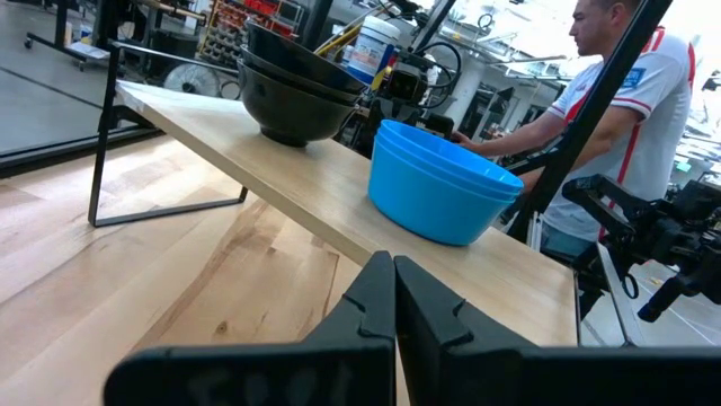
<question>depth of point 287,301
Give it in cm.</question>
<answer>roughly 35.6 cm</answer>
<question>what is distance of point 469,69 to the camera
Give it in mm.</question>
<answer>roughly 2183 mm</answer>
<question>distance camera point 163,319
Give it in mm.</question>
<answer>roughly 279 mm</answer>
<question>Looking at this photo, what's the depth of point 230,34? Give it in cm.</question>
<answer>roughly 222.9 cm</answer>
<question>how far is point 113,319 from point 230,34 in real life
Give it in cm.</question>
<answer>roughly 236.2 cm</answer>
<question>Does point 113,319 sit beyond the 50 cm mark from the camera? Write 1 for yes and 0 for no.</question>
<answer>0</answer>
